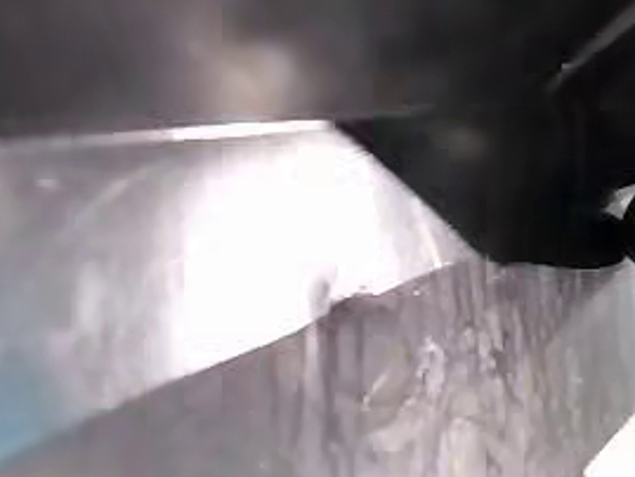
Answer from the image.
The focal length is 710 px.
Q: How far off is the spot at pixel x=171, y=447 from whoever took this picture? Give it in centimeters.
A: 6.7 cm
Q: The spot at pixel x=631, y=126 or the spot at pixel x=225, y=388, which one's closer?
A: The spot at pixel x=225, y=388
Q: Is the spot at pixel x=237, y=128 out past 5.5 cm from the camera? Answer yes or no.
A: Yes
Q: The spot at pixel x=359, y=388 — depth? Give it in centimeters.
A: 8.1 cm
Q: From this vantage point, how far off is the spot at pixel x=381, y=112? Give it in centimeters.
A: 9.1 cm
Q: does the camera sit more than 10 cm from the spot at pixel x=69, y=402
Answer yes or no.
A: No
